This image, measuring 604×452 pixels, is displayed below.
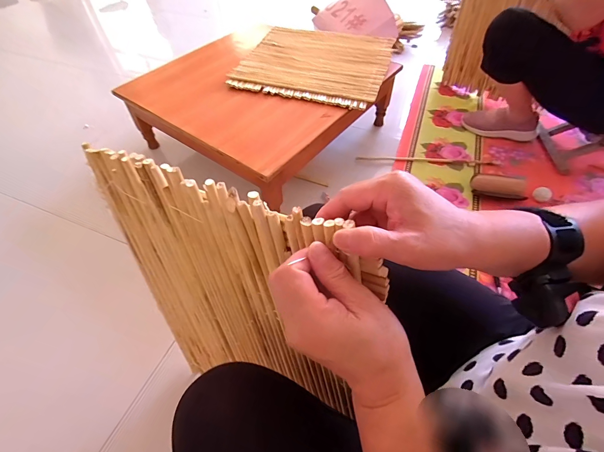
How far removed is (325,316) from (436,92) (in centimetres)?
151.2

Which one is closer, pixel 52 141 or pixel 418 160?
pixel 418 160

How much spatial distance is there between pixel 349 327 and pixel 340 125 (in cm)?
80.1

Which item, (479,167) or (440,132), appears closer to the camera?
(479,167)

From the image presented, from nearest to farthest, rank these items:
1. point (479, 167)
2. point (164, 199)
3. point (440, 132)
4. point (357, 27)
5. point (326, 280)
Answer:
point (326, 280) < point (164, 199) < point (479, 167) < point (440, 132) < point (357, 27)

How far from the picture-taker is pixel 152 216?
427mm

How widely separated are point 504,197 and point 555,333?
2.840 feet

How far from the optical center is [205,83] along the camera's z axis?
1.061 meters

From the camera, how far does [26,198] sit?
1677 millimetres

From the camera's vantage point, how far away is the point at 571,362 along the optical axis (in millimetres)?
241

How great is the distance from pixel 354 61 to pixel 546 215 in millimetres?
1014

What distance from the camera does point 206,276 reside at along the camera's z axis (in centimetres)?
43.6

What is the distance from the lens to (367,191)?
0.252 meters

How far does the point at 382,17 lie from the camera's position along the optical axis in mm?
1506

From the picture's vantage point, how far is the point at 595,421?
206 mm

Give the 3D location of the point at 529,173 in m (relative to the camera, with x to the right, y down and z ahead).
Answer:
(0.760, -0.175, 1.083)

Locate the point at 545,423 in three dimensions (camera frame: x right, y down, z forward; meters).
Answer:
(0.181, 0.146, 0.240)

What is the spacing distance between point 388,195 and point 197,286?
0.331m

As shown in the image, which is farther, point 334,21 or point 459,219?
point 334,21

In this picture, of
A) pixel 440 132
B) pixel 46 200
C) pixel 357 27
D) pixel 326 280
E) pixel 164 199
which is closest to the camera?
pixel 326 280

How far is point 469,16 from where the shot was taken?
4.203 ft

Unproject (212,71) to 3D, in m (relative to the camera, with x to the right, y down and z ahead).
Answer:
(-0.299, -0.517, 1.086)

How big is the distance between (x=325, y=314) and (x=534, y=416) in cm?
19.1
